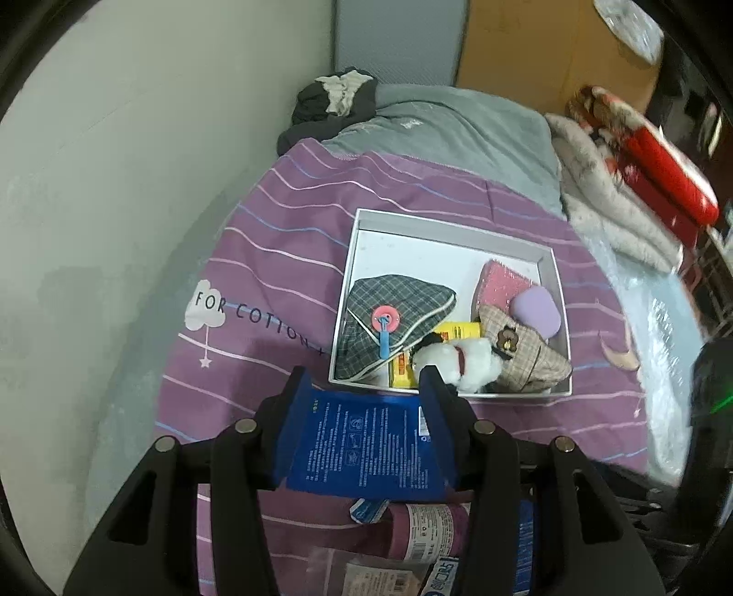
1. Find the distance between the spot at pixel (425, 120) and the camera.
About 55 cm
2. Check whether the spot at pixel (519, 355) lies at a greater depth than the spot at pixel (254, 116).
No
3. Find the distance between the spot at pixel (402, 399) and the camera.
About 25 cm
